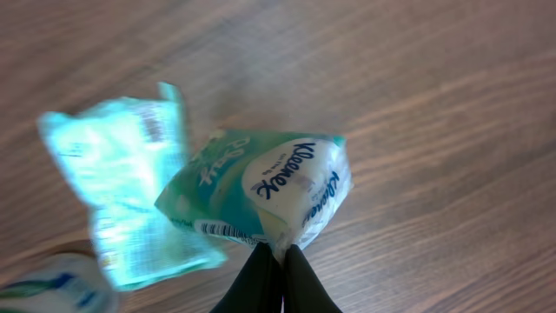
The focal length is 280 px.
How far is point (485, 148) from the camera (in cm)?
21.8
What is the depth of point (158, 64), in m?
0.186
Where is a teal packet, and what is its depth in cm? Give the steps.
Location: (116, 146)
Edge pixels: (106, 101), (157, 281)
Apparent size = sqrt((157 - 106)**2 + (281 - 101)**2) = 187 px
True size ~ 12.2 cm
Depth = focal length * true size / apparent size = 280 * 12.2 / 187 = 18.3 cm
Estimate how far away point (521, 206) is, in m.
0.230
